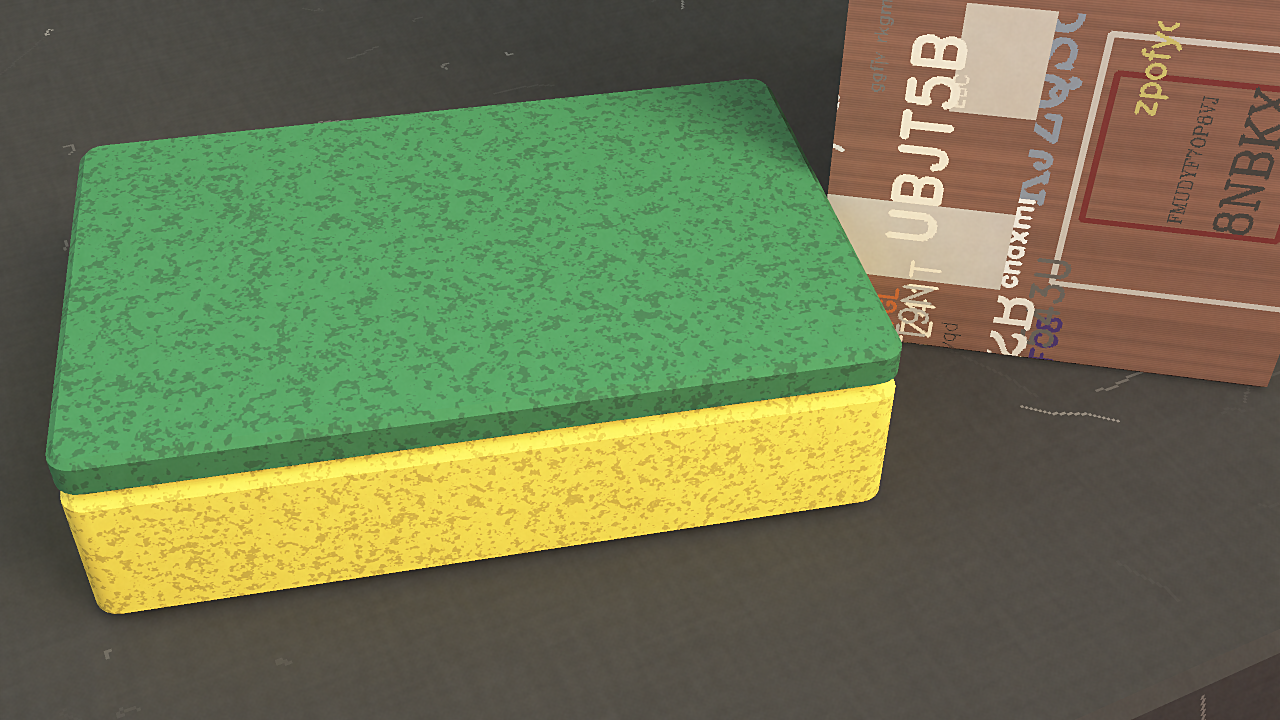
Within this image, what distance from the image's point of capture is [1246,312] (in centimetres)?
22.0

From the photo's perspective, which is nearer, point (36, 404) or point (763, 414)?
point (763, 414)

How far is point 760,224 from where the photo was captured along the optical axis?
210 mm

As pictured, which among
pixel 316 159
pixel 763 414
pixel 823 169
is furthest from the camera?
pixel 823 169

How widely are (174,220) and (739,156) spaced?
81 mm

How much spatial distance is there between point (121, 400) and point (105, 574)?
22 millimetres

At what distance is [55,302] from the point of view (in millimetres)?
241

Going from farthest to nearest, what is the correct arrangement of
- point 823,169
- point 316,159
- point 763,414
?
1. point 823,169
2. point 316,159
3. point 763,414

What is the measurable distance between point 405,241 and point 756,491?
0.058 metres

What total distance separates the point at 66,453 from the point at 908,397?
0.387 ft

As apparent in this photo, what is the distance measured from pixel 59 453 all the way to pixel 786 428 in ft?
0.289

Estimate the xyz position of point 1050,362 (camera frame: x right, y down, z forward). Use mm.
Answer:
(63, 0, 233)

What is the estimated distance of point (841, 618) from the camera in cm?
19.5

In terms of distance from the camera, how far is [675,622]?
7.65 inches

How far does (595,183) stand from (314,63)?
10.4 centimetres

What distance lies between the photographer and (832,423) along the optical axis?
19.6 cm

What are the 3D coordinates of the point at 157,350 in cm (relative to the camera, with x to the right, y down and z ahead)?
(-6.0, -0.1, 18.9)

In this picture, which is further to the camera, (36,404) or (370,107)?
(370,107)

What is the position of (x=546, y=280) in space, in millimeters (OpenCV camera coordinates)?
(-12, -10, 200)

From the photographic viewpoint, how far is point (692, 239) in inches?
8.17

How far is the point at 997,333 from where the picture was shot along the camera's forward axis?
0.230m

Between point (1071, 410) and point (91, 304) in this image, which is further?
point (1071, 410)

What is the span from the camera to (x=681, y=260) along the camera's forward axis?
204mm
